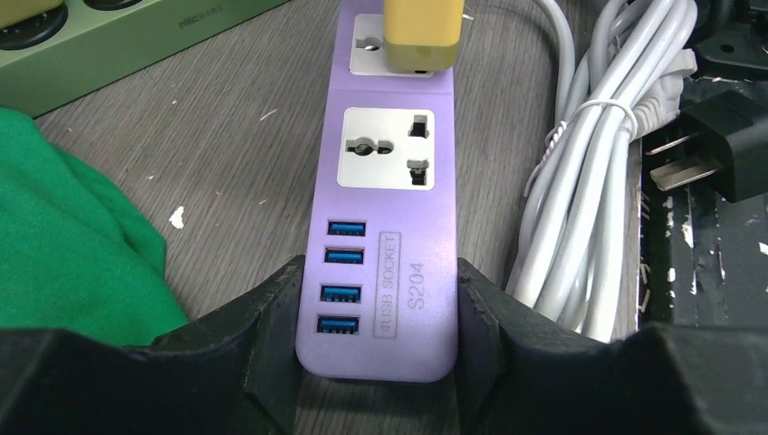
If a scanner bar swept this photo starting at its right side, which would it pass over later, the purple power strip or the black plug?
the purple power strip

If you spun the picture half a turn, which of the purple power strip or the black plug would sit lower in the frame?
the black plug

If a reach ended at the purple power strip instead of the black plug, which way must the arm go to fix it, right or left?
right

If a loop walks image rows from top to bottom, which of the black plug or the purple power strip does it hit last?
the purple power strip

